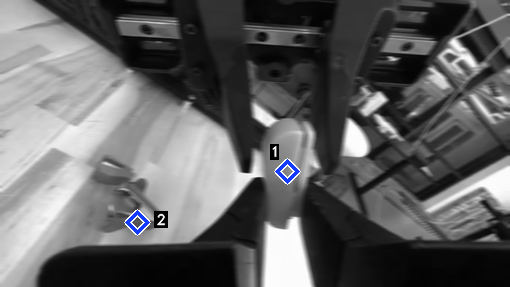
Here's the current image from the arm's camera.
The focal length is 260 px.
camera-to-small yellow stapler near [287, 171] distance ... 9cm
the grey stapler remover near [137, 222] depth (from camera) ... 26cm
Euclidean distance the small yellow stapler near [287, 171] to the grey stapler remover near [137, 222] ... 22cm
